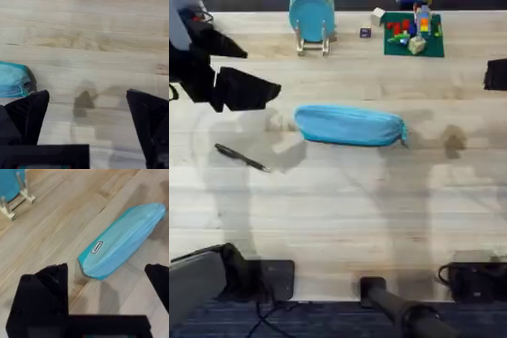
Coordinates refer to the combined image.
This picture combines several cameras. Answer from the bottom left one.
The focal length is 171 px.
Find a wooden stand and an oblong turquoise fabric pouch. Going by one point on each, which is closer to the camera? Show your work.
Wooden stand: at (7, 210), depth ≈ 39.4 cm
Oblong turquoise fabric pouch: at (121, 240), depth ≈ 33.9 cm
Comparison: 33.9 < 39.4
Closer to the camera: oblong turquoise fabric pouch
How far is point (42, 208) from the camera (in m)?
0.440
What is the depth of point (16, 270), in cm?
38.5
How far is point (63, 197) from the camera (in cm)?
45.6
